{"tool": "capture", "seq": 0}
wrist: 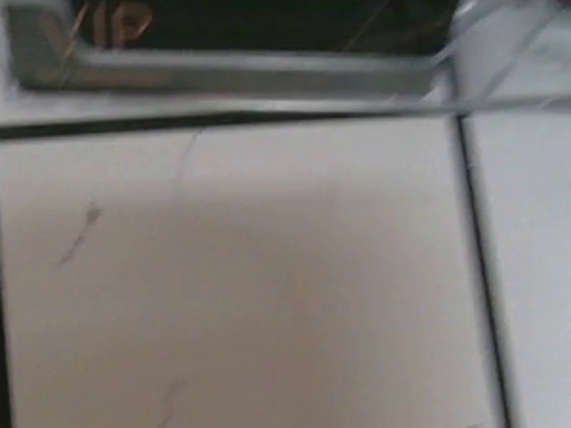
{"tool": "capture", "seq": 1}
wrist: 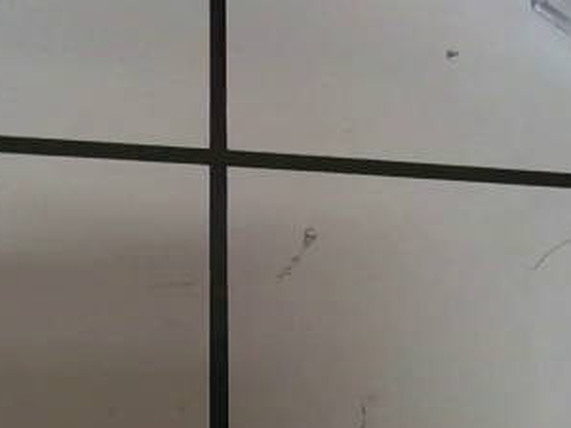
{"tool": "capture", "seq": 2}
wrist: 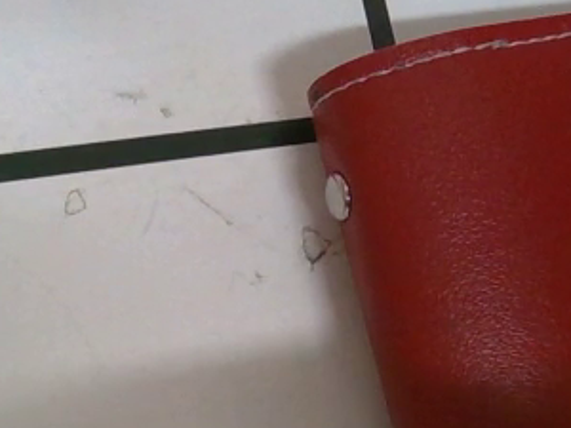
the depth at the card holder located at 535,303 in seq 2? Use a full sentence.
Along the camera's viewing axis, the card holder located at 535,303 in seq 2 is 10.0 cm out.

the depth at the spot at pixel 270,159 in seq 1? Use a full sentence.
The camera sees the spot at pixel 270,159 in seq 1 at a depth of 17.4 cm.

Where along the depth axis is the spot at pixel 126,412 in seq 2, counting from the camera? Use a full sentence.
The spot at pixel 126,412 in seq 2 appears at a camera distance of 9.9 cm.

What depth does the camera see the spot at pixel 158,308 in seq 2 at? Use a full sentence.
Seen from the camera, the spot at pixel 158,308 in seq 2 lies at a depth of 10.4 cm.

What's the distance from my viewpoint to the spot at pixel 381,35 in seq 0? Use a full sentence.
The scene depth at the spot at pixel 381,35 in seq 0 is 15.2 cm.

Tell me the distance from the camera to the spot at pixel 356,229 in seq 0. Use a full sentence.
Relative to the camera, the spot at pixel 356,229 in seq 0 sits at a depth of 15.8 cm.

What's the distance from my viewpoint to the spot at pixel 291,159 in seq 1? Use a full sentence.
The spot at pixel 291,159 in seq 1 lies at roughly 17.5 cm from the camera.

